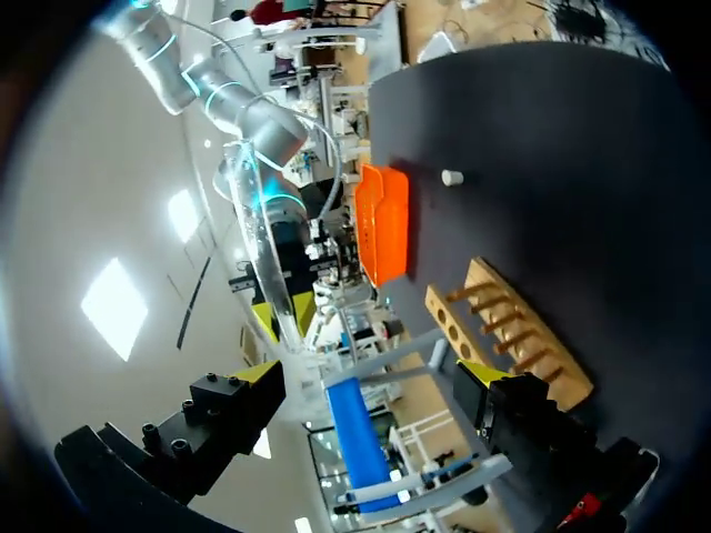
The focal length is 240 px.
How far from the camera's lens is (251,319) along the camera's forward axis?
14.408ft

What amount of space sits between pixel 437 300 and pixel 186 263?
10.294 ft

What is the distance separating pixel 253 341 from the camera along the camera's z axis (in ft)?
13.968

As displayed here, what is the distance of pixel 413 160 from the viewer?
425mm

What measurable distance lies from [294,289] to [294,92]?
5123 millimetres

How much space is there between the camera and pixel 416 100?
33.9cm

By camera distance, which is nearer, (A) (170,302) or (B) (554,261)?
(B) (554,261)

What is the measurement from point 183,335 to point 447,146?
2816mm

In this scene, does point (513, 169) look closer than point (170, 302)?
Yes

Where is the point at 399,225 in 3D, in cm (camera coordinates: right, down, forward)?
(7.4, -11.8, 52.5)

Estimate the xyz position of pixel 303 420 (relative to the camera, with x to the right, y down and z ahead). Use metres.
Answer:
(-1.322, 3.002, 4.201)

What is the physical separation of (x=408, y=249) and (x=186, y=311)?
2.745 metres

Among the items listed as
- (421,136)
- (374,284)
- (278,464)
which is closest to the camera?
(421,136)

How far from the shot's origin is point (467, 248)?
1.129 ft

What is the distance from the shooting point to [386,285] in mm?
821

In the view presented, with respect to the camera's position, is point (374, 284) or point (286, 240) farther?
point (374, 284)

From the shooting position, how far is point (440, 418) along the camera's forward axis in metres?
2.435

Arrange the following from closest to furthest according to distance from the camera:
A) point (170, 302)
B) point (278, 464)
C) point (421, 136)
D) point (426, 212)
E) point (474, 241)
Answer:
point (474, 241), point (421, 136), point (426, 212), point (170, 302), point (278, 464)

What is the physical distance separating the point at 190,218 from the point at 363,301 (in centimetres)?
273.2

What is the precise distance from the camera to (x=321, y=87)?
120.7cm

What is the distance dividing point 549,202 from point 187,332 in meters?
2.983

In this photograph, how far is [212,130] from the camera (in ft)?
10.526

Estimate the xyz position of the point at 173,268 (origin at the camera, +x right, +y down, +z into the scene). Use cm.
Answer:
(-220.2, -11.1, 203.3)
